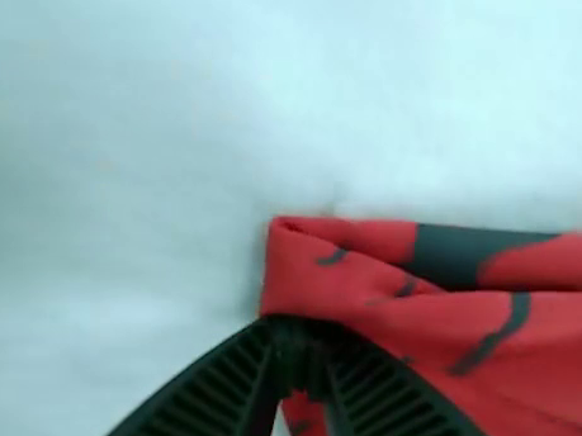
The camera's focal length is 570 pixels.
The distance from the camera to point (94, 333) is 13.1 centimeters.
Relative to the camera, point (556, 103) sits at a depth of 10.2 centimeters.
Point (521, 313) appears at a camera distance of 11.5 centimeters.
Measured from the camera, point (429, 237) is 11.4 centimeters away.
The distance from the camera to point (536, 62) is 10.0 centimeters.
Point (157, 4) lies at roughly 10.1 centimeters from the camera.
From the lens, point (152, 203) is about 11.7 centimeters away.
